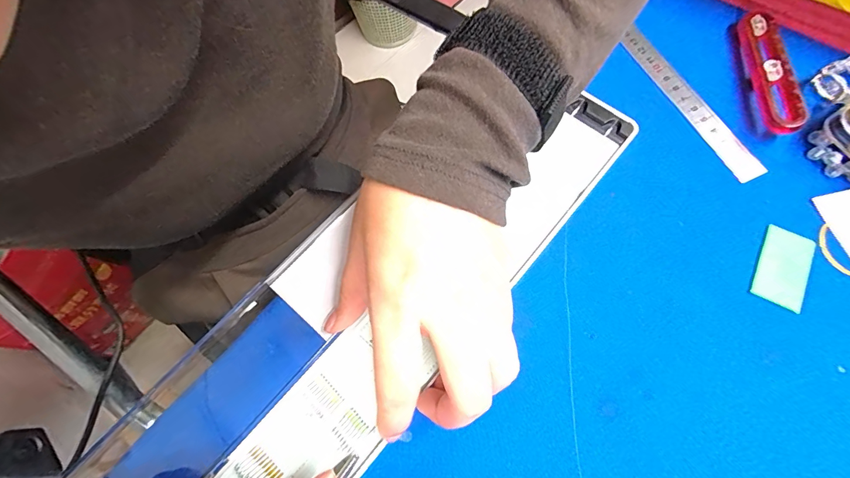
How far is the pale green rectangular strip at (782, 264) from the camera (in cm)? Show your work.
Edges: (794, 233), (773, 303)
Actual span ≈ 4.3 cm
Span in the image = sqrt((794 - 773)^2 + (303 - 233)^2) = 73 px
Focal length ≈ 370 px
Distance from the camera = focal length * actual span / span in the image = 370 * 4.3 / 73 = 21.8 cm
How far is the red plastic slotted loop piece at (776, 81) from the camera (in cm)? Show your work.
Edges: (749, 12), (790, 133)
Actual span ≈ 9.1 cm
Span in the image = sqrt((790 - 749)^2 + (133 - 12)^2) = 128 px
Distance from the camera = focal length * actual span / span in the image = 370 * 9.1 / 128 = 26.3 cm
